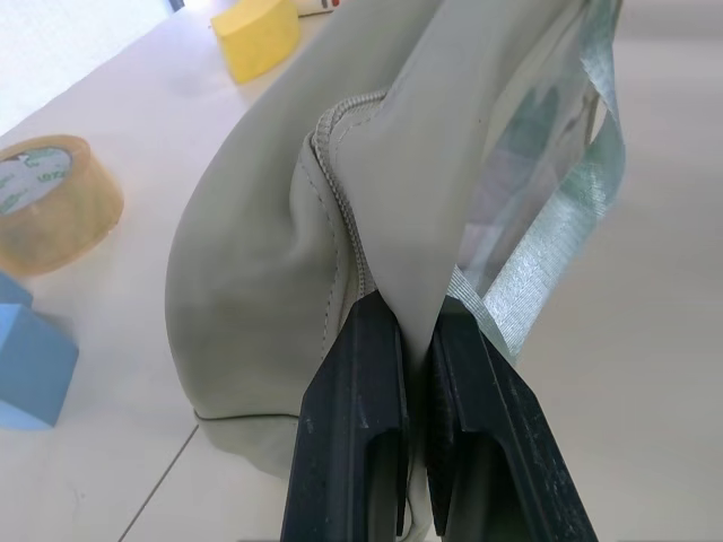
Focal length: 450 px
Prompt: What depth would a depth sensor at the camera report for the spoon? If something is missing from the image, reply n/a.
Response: n/a

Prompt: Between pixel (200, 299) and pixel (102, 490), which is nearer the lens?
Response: Weighing pixel (102, 490) against pixel (200, 299) for camera distance, the nearer is pixel (200, 299).

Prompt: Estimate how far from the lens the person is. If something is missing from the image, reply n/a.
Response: n/a

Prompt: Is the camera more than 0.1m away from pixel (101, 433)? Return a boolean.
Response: true

